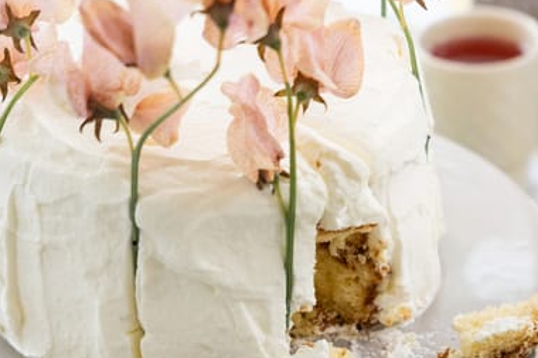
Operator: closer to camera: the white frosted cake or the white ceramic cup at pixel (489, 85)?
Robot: white frosted cake
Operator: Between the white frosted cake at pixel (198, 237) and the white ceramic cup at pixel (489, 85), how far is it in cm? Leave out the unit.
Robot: 29.2
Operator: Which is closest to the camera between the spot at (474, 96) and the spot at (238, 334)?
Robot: spot at (238, 334)
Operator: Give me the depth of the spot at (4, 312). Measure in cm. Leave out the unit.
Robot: 96.5
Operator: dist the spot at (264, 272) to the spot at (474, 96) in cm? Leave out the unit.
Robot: 27.6
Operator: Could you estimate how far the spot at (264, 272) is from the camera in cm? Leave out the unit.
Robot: 93.0
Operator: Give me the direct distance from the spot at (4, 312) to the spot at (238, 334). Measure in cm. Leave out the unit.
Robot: 9.8
